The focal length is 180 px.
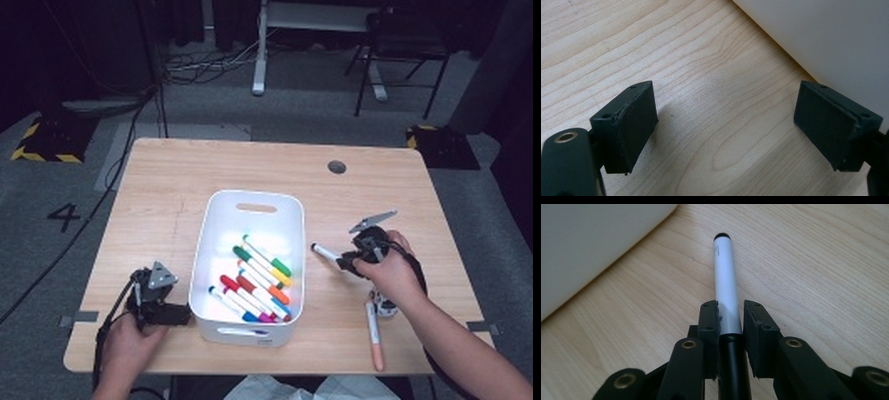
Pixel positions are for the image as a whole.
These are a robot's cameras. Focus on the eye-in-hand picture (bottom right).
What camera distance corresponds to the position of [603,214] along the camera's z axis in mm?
108

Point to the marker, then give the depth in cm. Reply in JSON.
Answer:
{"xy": [725, 274], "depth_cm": 11.4}

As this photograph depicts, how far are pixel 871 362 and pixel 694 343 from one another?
0.435ft

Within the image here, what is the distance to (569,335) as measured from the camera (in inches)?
5.64

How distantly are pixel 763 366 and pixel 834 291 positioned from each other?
0.103 m

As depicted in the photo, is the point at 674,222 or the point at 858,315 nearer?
the point at 858,315

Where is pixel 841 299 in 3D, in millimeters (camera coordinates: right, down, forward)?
(97, -2, 136)

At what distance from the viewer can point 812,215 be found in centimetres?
15.5

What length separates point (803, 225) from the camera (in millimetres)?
153

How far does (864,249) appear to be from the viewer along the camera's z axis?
0.144 m

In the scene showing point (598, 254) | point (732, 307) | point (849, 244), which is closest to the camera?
point (732, 307)

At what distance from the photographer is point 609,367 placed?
13.5 centimetres

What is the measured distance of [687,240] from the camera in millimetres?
157

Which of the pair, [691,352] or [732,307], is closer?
[691,352]

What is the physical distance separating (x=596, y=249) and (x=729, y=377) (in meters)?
0.119

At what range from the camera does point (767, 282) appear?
0.143 m

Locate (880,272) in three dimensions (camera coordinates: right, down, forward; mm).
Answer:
(130, -23, 139)

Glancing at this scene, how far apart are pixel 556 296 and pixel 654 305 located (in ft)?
0.214
